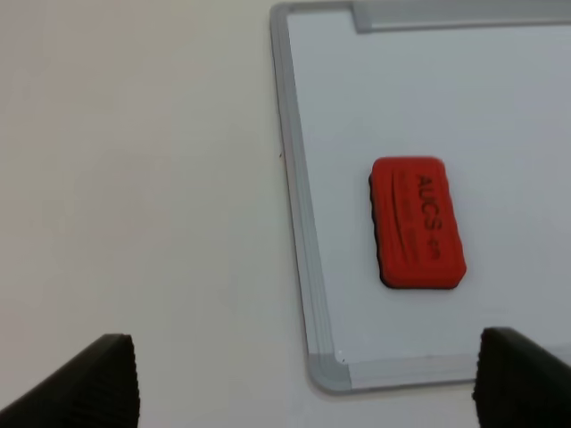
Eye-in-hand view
Is the eraser nearer to the camera than point (350, 85), or the other way round?
Answer: the eraser
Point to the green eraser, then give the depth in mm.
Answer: no green eraser in this image
